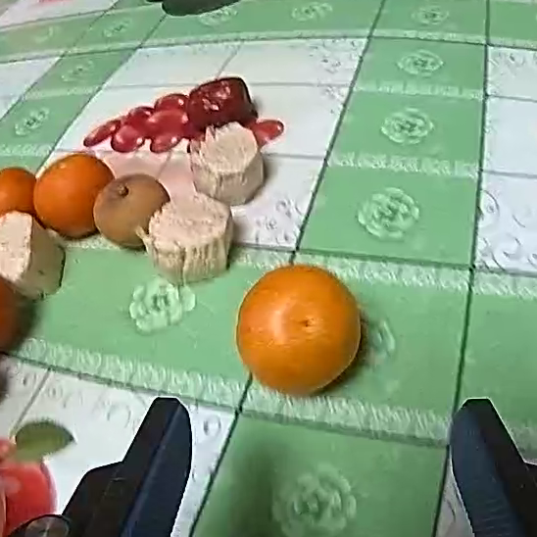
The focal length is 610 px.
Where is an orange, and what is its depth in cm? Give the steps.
Position in the image: (297, 327)
Opposite edges: (252, 375), (343, 284)
Apparent span = √((343 - 252)² + (375 - 284)²) = 129 px
Actual span ≈ 3.3 cm
Depth = focal length · actual span / apparent span = 610 · 3.3 / 129 = 15.6 cm
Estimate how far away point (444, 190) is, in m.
0.211
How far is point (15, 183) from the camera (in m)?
0.217
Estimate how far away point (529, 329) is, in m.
0.168
